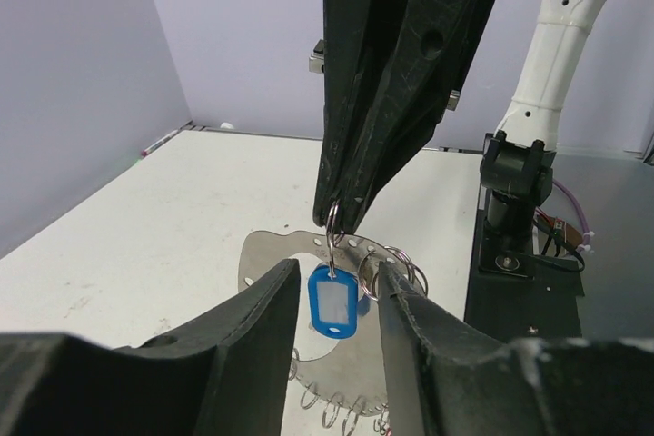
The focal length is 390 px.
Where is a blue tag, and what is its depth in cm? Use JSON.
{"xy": [332, 292], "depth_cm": 17.8}
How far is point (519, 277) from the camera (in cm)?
50.9
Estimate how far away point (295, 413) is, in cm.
39.0
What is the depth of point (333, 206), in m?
0.163
